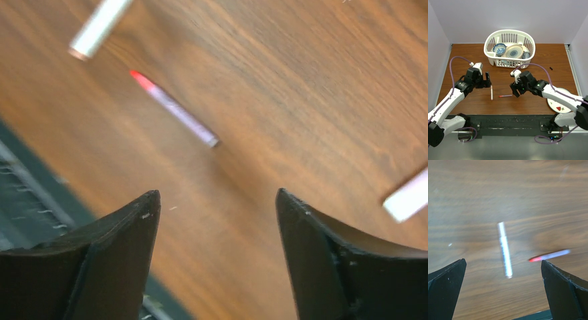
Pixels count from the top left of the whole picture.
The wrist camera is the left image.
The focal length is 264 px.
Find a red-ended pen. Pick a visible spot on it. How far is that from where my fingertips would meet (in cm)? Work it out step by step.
Where the fingertips would meet: pixel (217, 196), depth ~ 14.9 cm
Red-ended pen: pixel (173, 108), depth ~ 24.6 cm
Forward = object depth - fingertip depth = 24.6 - 14.9 = 9.7 cm
Right of the fingertips ~ -4.1 cm
Down from the fingertips ~ -7.0 cm
Distance = sqrt(forward**2 + right**2 + down**2) = sqrt(9.7**2 + (-4.1)**2 + (-7.0)**2) = 12.6 cm
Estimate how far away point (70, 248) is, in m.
0.069
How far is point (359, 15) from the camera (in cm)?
22.8
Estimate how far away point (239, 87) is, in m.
0.246
